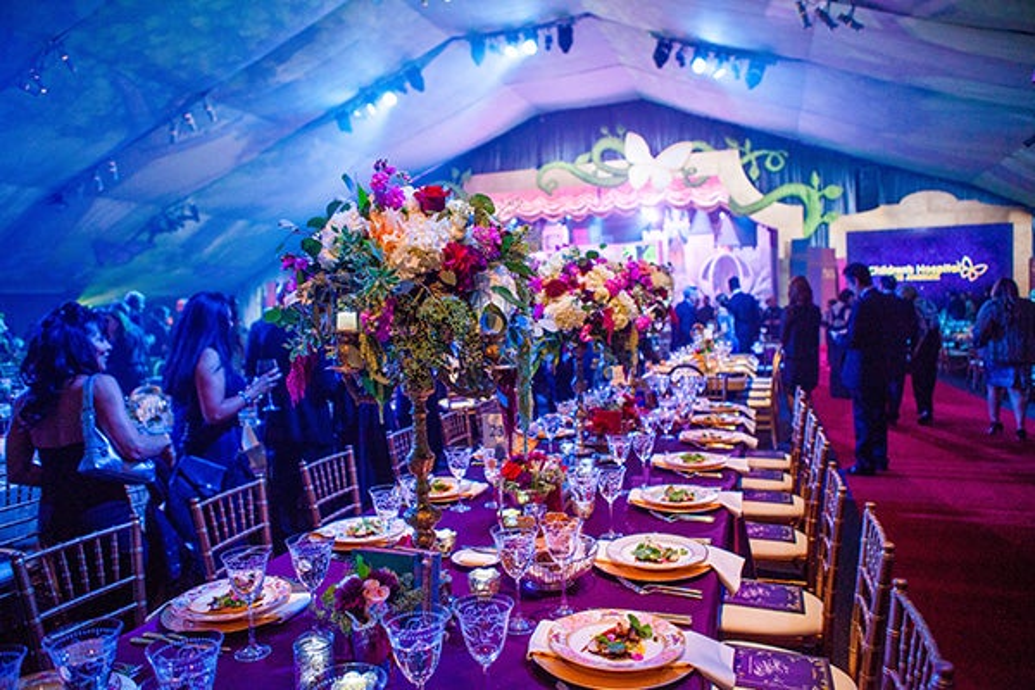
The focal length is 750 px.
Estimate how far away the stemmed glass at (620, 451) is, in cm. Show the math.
Edges: (620, 434), (620, 465)
Physical size ≈ 11.0 cm
Size in pixels = 465 - 434 = 31 px
Distance from the camera = focal length · physical size / size in pixels = 750 · 11.0 / 31 = 266.1 cm
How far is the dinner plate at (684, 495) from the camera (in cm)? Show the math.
Edges: (639, 496), (718, 499)
Physical size ≈ 28.0 cm
Size in pixels = √((718 - 639)² + (499 - 496)²) = 79 px
Distance from the camera = focal length · physical size / size in pixels = 750 · 28.0 / 79 = 265.8 cm
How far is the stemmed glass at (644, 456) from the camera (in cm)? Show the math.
Edges: (643, 430), (643, 484)
Physical size ≈ 19.3 cm
Size in pixels = 484 - 430 = 54 px
Distance from the camera = focal length · physical size / size in pixels = 750 · 19.3 / 54 = 268.1 cm
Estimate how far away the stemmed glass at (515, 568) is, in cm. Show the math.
Edges: (514, 528), (514, 635)
Physical size ≈ 23.5 cm
Size in pixels = 635 - 528 = 107 px
Distance from the camera = focal length · physical size / size in pixels = 750 · 23.5 / 107 = 164.7 cm
